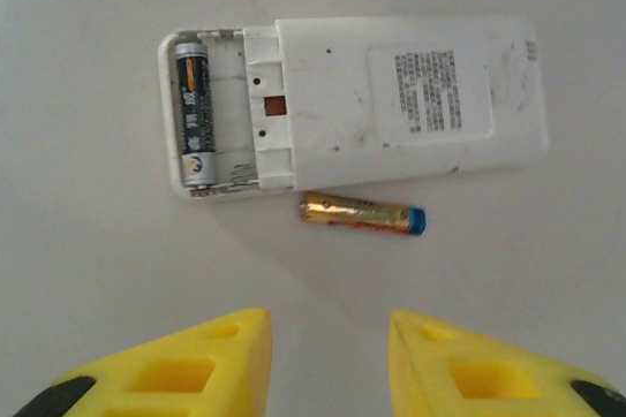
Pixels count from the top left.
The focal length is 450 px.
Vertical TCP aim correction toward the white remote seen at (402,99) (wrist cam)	up
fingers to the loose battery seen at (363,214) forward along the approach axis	6.1 centimetres
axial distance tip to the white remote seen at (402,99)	6.9 centimetres
